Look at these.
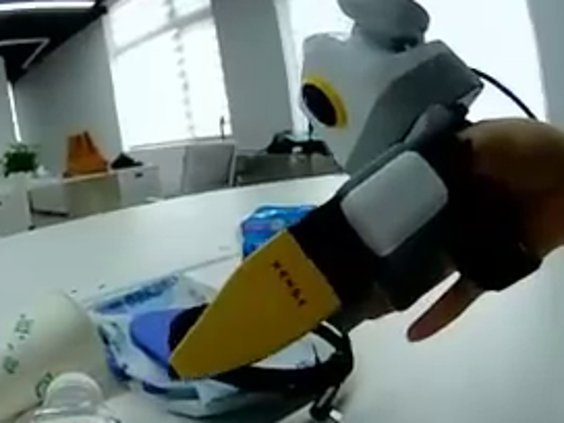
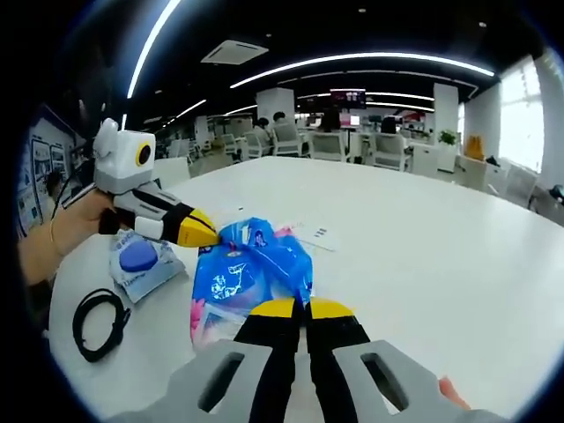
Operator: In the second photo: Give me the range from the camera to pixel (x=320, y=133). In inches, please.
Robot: 91.6in
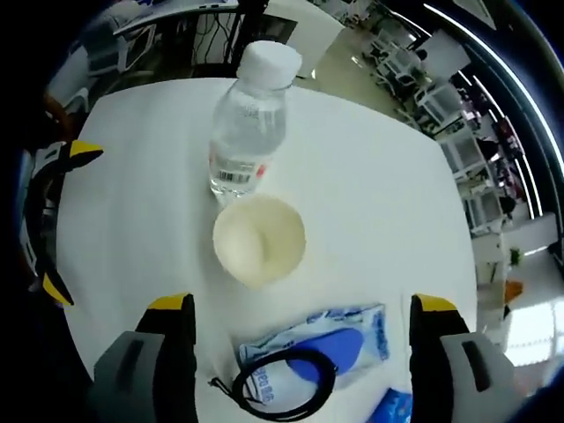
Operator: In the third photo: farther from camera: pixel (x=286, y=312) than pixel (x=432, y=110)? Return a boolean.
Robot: false
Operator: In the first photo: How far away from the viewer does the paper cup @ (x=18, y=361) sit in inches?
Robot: 8.6in
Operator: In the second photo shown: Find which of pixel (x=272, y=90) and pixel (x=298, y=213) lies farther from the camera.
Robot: pixel (x=272, y=90)
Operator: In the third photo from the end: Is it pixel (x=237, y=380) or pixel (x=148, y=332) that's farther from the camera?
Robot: pixel (x=148, y=332)
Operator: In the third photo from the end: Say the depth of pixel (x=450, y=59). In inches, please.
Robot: 7.5in
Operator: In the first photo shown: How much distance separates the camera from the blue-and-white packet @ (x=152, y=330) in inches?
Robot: 12.8in
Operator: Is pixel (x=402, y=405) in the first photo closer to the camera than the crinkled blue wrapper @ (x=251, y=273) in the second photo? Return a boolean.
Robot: false
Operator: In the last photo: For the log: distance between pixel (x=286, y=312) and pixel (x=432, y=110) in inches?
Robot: 115.7in
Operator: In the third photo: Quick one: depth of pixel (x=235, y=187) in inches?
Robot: 6.5in
